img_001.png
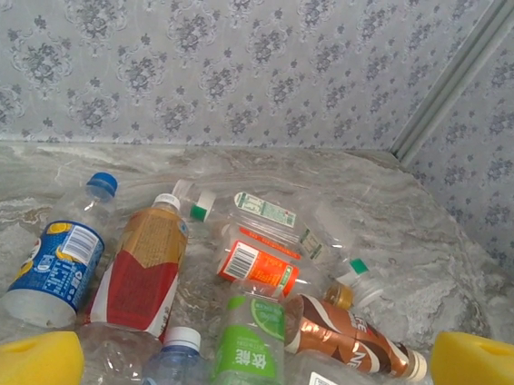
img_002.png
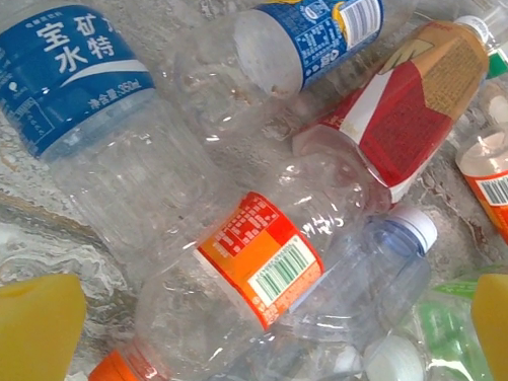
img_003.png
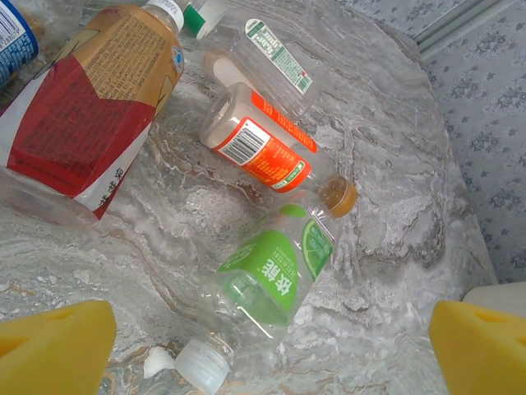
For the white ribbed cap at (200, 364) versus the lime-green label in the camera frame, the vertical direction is down.
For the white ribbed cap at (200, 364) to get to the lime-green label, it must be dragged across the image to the right.
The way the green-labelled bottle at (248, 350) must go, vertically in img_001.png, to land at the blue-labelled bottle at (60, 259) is up.
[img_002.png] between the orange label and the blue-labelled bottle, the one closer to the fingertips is the orange label.
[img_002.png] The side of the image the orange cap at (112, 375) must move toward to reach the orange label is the right.
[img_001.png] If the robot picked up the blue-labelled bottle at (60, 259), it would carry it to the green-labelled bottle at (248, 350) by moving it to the right in the frame.
